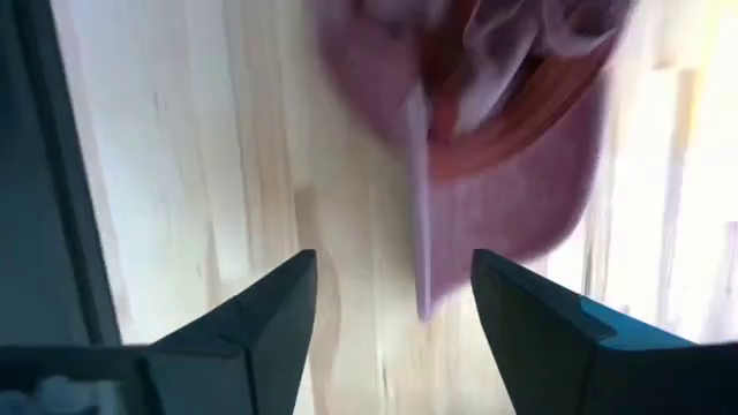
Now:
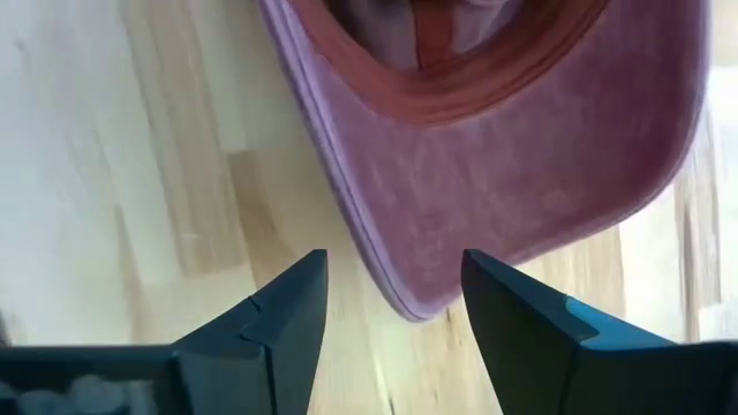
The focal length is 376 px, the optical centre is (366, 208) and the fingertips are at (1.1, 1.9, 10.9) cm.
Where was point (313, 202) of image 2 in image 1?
[350, 220]
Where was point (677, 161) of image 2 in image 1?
[579, 215]
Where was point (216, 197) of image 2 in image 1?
[282, 217]
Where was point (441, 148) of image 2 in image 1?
[447, 198]
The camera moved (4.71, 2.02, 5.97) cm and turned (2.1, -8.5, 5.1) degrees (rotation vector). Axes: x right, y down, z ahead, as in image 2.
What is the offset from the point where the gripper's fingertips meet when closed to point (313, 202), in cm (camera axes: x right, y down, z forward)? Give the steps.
In image 1: (350, 220)
Lens distortion: small
Without the rotation = (350, 220) rotated by (-2.1, 8.5, -5.1) degrees = (408, 233)
Parallax in x = 408 - 313 = 95 px
Pixels from centre = 408 - 366 = 42 px
Depth = (focal length * move right - pixels from centre * move ahead) / parallax = (376 * 4.71 - 42 * 5.97) / 95 = (1770.96 - 250.74) / 95 = 1520.22 / 95 = 16.0 cm
Right of the camera = (x - centre x) * depth / focal length = (313 - 366) * 16.0 / 376 = -2.3 cm
Down from the camera = (y - centre y) * depth / focal length = (202 - 208) * 16.0 / 376 = -0.3 cm
Offset = (right, down, depth) - fingertips = (-2.3, -0.3, 16.0) - (1.1, 1.9, 10.9) = (-3.4, -2.2, 5.1) cm
Is that point where the fingertips would close? no
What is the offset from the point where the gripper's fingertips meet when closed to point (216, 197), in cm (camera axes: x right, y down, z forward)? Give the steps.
In image 1: (282, 217)
Lens distortion: small
Without the rotation = (282, 217) rotated by (-2.1, 8.5, -5.1) degrees = (341, 235)
Parallax in x = 341 - 216 = 125 px
Pixels from centre = 341 - 366 = -25 px
Depth = (focal length * move right - pixels from centre * move ahead) / parallax = (376 * 4.71 - (-25) * 5.97) / 125 = (1770.96 - (-149.25)) / 125 = 1920.21 / 125 = 15.4 cm
Right of the camera = (x - centre x) * depth / focal length = (216 - 366) * 15.4 / 376 = -6.1 cm
Down from the camera = (y - centre y) * depth / focal length = (197 - 208) * 15.4 / 376 = -0.5 cm
Offset = (right, down, depth) - fingertips = (-6.1, -0.5, 15.4) - (1.1, 1.9, 10.9) = (-7.2, -2.4, 4.5) cm
Is that point where the fingertips would close? no
